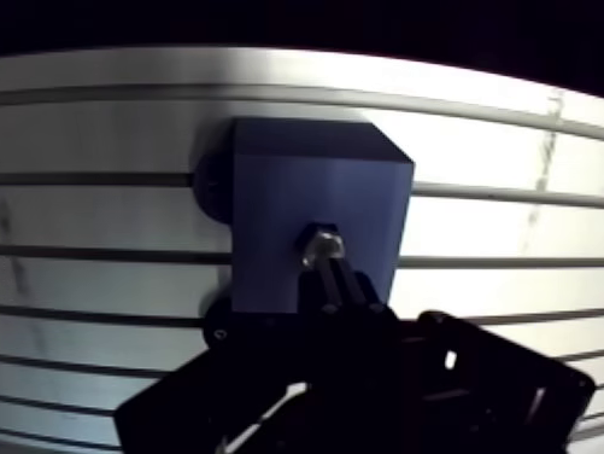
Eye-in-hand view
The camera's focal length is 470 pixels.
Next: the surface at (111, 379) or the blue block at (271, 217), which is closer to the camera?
blue block at (271, 217)
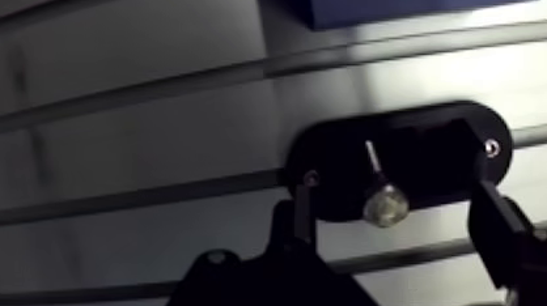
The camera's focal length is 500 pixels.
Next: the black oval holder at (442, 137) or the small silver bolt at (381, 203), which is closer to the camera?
small silver bolt
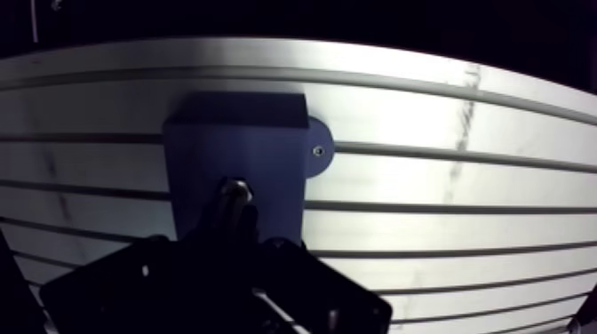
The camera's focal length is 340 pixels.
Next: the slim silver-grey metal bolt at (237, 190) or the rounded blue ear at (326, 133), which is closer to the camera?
slim silver-grey metal bolt
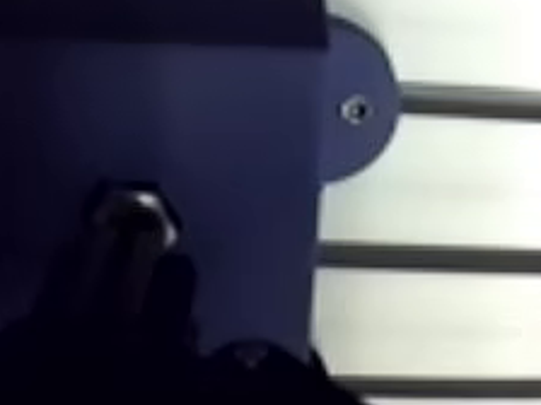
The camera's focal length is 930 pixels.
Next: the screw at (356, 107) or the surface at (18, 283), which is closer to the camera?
surface at (18, 283)
